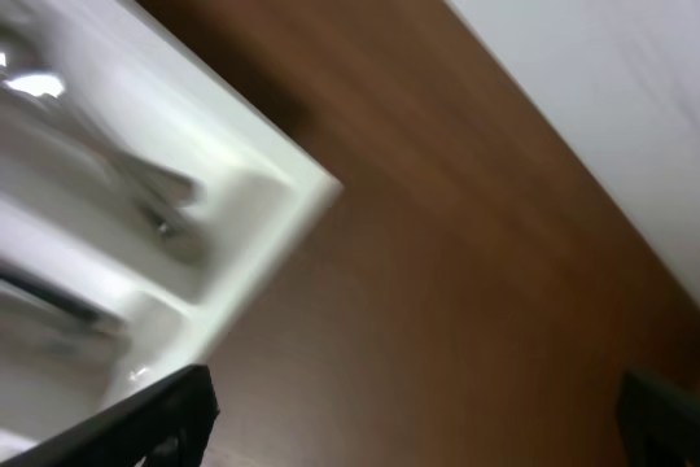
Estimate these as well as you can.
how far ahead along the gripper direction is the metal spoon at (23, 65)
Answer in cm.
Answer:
approximately 18.3 cm
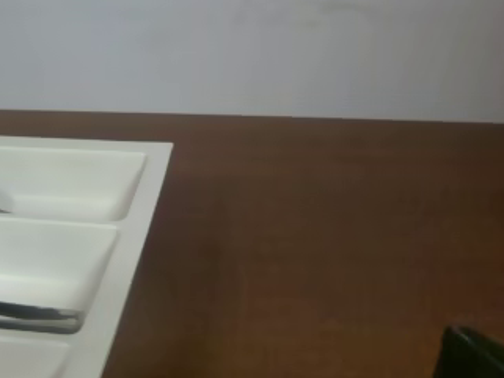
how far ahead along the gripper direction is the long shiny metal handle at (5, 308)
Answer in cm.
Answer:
approximately 19.3 cm
